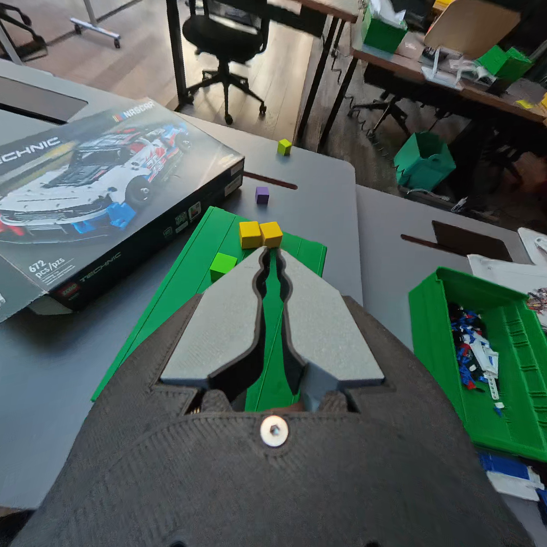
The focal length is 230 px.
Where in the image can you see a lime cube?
(284, 147)

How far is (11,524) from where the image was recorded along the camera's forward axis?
22.1 cm

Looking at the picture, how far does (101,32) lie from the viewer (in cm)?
206.6

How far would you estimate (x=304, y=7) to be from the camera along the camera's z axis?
121.7 cm

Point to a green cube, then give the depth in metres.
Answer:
(222, 265), 0.265 metres

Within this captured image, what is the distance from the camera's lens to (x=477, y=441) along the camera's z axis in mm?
365

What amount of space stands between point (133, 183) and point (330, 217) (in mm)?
392

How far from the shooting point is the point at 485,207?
2.020 metres

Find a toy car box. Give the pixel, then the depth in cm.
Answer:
(97,183), 36.1 cm

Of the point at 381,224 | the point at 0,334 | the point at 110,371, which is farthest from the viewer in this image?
the point at 381,224

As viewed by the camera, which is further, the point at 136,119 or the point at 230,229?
the point at 136,119

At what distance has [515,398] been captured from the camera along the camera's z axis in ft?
1.433

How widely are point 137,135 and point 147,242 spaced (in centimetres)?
23.2

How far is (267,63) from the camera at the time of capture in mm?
2588

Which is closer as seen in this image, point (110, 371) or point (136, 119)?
point (110, 371)

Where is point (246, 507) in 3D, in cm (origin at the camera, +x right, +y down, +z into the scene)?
(-0.5, 4.1, 4.0)

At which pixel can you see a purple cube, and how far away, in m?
(262, 195), 0.486 m

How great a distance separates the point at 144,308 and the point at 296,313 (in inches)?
13.16

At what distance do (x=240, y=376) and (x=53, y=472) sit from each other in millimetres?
341

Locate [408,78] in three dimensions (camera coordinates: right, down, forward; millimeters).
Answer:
(781, -1126, 1323)

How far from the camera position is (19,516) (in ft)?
0.763
